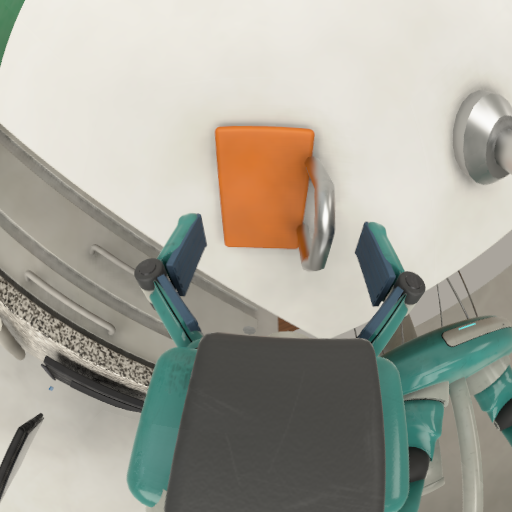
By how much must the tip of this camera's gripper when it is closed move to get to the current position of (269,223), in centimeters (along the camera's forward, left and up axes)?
(5.5, 0.4, 1.3)

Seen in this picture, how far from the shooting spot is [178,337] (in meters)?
0.080

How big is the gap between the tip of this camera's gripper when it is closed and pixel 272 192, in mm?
49

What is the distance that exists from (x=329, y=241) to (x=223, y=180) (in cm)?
9.2

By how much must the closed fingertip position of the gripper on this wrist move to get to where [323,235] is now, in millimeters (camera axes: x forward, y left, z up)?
(-17, -20, -3)

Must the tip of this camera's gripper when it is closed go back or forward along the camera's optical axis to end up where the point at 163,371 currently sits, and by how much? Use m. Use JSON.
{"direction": "back", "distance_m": 0.084}

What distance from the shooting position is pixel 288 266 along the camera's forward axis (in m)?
0.235

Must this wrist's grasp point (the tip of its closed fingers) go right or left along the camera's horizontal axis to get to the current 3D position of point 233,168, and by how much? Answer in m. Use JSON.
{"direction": "left", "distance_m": 0.032}

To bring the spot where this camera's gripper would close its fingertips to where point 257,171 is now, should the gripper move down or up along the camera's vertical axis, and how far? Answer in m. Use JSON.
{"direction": "up", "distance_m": 0.047}

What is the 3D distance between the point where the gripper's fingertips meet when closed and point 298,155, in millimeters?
60

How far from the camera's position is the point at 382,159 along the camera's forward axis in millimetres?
150

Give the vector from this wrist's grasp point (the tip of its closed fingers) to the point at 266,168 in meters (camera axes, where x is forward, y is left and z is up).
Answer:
(0.022, 0.008, 0.049)

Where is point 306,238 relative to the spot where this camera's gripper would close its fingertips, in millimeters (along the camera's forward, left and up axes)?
(39, -24, -1)

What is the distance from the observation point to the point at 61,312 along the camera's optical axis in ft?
1.205

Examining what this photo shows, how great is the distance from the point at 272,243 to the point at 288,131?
10.0 centimetres

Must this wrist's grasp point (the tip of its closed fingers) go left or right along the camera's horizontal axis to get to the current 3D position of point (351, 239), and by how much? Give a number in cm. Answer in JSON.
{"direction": "right", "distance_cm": 7.7}

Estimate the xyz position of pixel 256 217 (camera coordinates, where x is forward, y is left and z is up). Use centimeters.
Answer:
(18.6, 0.0, 3.2)

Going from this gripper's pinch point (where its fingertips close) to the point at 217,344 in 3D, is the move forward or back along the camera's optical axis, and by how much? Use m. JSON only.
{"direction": "back", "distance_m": 0.099}

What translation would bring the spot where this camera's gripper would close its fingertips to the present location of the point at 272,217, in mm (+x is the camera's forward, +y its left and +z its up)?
(51, 2, 17)

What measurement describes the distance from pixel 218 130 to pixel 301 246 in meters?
0.104
